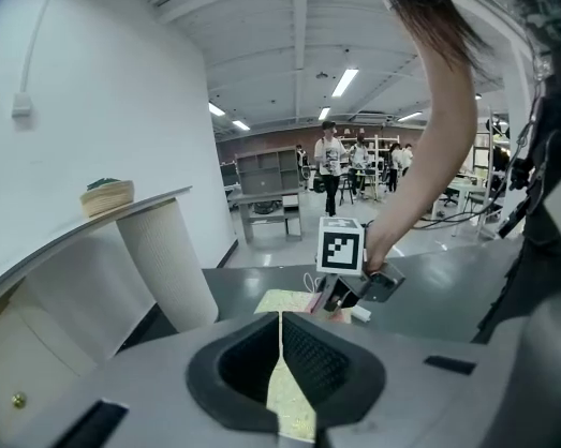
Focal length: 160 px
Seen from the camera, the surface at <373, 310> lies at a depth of 2.6 ft.
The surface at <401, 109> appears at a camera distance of 13.1 ft.
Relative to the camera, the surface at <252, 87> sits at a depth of 9.5 ft.
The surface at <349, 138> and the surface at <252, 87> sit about 11.6 ft from each other.
